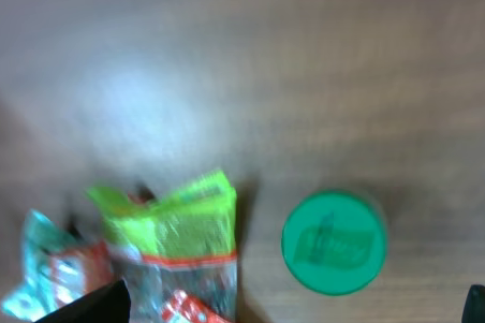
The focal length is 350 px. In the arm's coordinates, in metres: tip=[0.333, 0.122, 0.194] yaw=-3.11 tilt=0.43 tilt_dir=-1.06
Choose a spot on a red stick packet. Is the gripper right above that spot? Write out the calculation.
Red stick packet: at (190, 319)
Going straight down, the gripper lands at: (337, 220)
Gap right in the image: about -0.128 m
Gap up in the image: about -0.100 m
Image right, in the arm's axes = (cos(yaw), sin(yaw)) = (cos(-3.11), sin(-3.11)) = (-1.000, -0.032)
Image up, in the arm's axes = (-sin(yaw), cos(yaw)) = (0.032, -1.000)
Move = gap right * image right + gap up * image up = -0.128 * (-1.000, -0.032) + (-0.100) * (0.032, -1.000) = (0.125, 0.104) m
Goal = tip + move = (0.333, 0.122) + (0.125, 0.104) = (0.458, 0.226) m
Distance to move = sqrt(0.125^2 + 0.104^2) = 0.163 m
Lined up (within 0.02 m)? 0.163 >= 0.02, so no
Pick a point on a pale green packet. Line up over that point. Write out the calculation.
Pale green packet: at (168, 233)
Going straight down, the gripper lands at: (337, 220)
Gap right in the image: about -0.144 m
Gap up in the image: about -0.026 m
Image right, in the arm's axes = (cos(yaw), sin(yaw)) = (cos(-3.11), sin(-3.11)) = (-1.000, -0.032)
Image up, in the arm's axes = (-sin(yaw), cos(yaw)) = (0.032, -1.000)
Move = gap right * image right + gap up * image up = -0.144 * (-1.000, -0.032) + (-0.026) * (0.032, -1.000) = (0.143, 0.031) m
Goal = tip + move = (0.333, 0.122) + (0.143, 0.031) = (0.476, 0.153) m
Distance to move = sqrt(0.143^2 + 0.031^2) = 0.146 m
Lined up already (within 0.02 m)? 0.146 >= 0.02, so no
